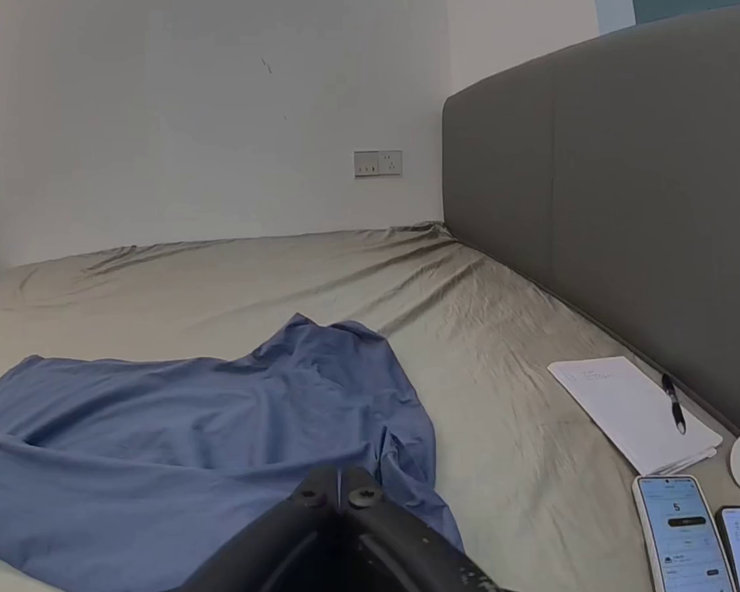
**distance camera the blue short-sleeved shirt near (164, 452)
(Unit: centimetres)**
32.8 cm

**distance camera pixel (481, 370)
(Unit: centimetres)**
47.7 cm

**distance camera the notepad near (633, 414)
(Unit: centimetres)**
35.6 cm

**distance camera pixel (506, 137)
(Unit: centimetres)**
81.6 cm

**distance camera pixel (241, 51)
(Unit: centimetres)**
112.5 cm

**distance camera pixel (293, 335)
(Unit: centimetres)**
51.4 cm

